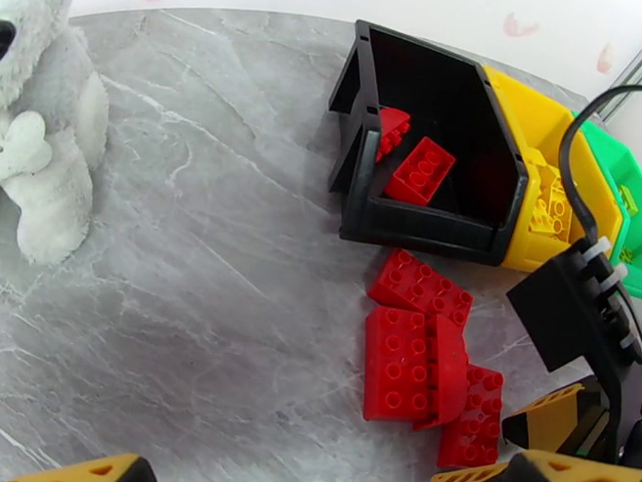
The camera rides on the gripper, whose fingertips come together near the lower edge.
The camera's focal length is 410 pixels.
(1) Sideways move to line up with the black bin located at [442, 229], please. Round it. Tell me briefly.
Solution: 3 in to the right or so.
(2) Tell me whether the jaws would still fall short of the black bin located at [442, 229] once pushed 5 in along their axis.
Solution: Yes
